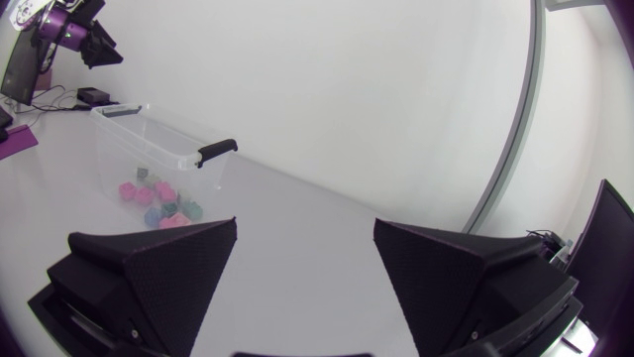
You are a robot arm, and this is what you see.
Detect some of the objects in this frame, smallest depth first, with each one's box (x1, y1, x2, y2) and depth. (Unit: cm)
1. clear plastic bin: [90, 104, 238, 229]; 26.4 cm
2. green block: [137, 167, 149, 181]; 27.2 cm
3. green block: [144, 174, 160, 189]; 27.8 cm
4. pink block: [158, 187, 177, 203]; 28.2 cm
5. green block: [161, 202, 178, 217]; 29.9 cm
6. pink block: [135, 187, 155, 206]; 30.4 cm
7. green block: [177, 189, 192, 206]; 30.5 cm
8. pink block: [119, 181, 137, 201]; 31.8 cm
9. blue block: [145, 207, 162, 229]; 31.9 cm

